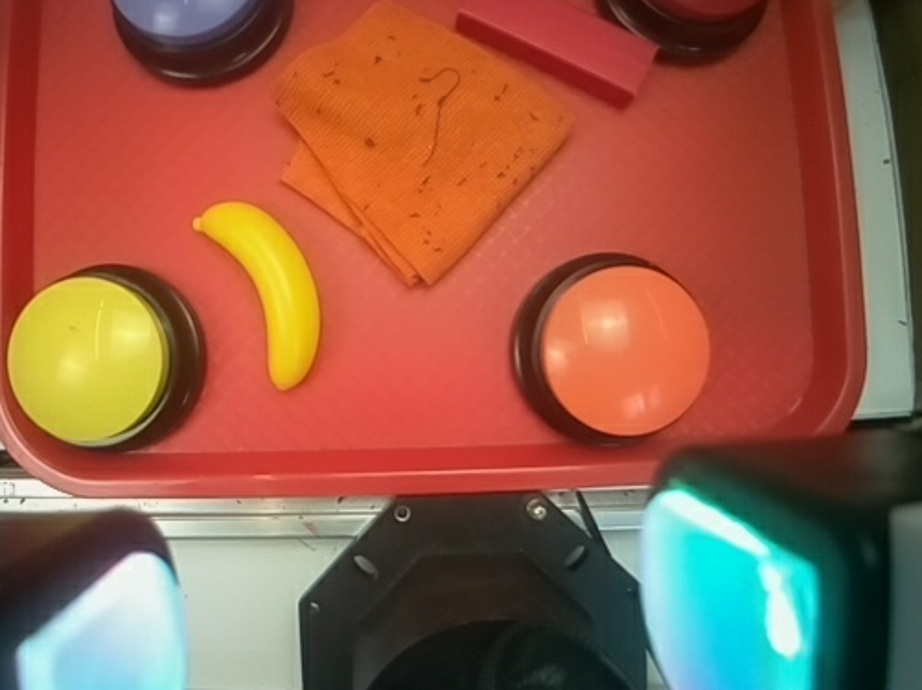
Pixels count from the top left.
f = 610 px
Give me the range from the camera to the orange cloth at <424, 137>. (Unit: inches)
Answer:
10.5 in
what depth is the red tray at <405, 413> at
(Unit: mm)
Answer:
281 mm
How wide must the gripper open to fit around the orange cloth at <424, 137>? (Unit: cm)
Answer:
10.9 cm
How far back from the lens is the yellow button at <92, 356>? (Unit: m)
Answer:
0.245 m
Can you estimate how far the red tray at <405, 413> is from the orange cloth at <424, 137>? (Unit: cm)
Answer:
12.4 cm
